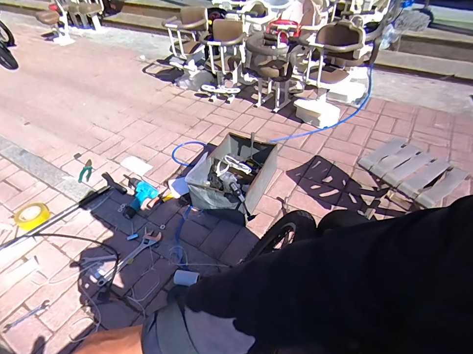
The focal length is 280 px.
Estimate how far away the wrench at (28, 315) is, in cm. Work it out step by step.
Edge pixels: (4, 331), (49, 302)
Real span across the line of sight ≈ 19.1 cm
Span in the image = √((49 - 4)² + (331 - 302)²) = 54 px
Distance from the camera = focal length · real span / span in the image = 280 · 19.1 / 54 = 99.0 cm
